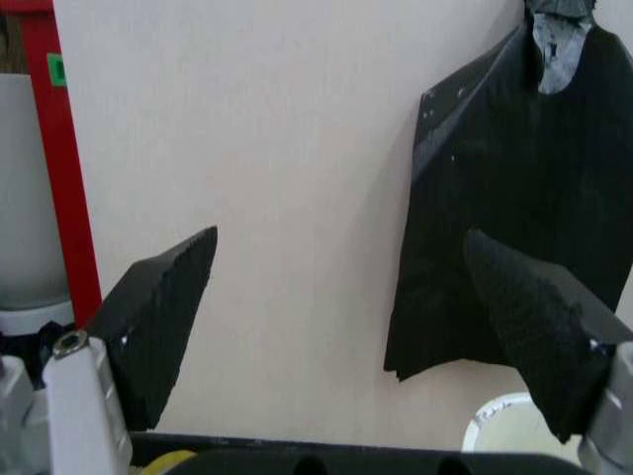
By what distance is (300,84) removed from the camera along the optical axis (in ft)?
1.369

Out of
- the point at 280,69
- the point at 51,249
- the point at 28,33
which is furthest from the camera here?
the point at 51,249

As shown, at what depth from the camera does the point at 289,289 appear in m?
0.497

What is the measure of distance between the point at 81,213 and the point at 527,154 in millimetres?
753

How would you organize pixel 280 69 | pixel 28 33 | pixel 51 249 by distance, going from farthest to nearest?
pixel 51 249 > pixel 28 33 > pixel 280 69

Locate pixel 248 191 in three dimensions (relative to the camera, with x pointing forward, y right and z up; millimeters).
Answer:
(457, -98, 53)

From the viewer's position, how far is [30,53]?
540mm

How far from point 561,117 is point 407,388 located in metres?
0.369

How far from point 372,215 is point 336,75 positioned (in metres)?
0.152

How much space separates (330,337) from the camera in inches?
20.42

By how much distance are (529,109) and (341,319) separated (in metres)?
0.328

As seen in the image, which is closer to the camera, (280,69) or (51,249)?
(280,69)

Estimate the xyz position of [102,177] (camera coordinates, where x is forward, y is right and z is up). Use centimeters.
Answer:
(45.7, -31.2, 6.9)

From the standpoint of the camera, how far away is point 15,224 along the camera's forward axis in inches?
26.12

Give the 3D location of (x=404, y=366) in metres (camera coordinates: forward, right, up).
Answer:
(0.456, 0.124, -0.134)

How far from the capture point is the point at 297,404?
556mm

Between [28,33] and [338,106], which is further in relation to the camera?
[28,33]

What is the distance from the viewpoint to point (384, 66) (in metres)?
0.409

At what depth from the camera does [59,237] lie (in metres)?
0.634

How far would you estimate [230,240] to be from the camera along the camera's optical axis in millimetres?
477

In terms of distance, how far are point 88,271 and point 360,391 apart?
1.884 feet

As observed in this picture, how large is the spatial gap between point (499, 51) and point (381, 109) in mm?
142
